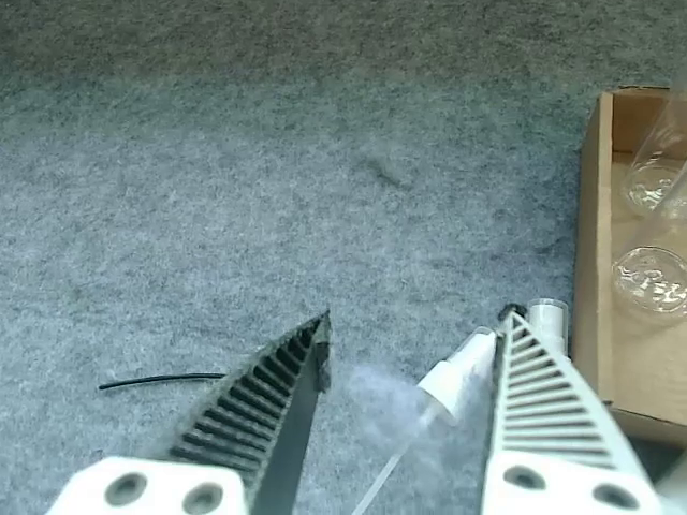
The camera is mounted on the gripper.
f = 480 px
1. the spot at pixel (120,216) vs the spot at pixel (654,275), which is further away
The spot at pixel (120,216), it's more distant.
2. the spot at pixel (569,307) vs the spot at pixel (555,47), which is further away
The spot at pixel (555,47), it's more distant.
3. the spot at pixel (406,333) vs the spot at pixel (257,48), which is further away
The spot at pixel (257,48), it's more distant.
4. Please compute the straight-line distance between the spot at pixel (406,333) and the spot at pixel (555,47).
210 mm or so.
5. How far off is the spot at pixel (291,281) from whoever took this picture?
Roughly 253 mm.
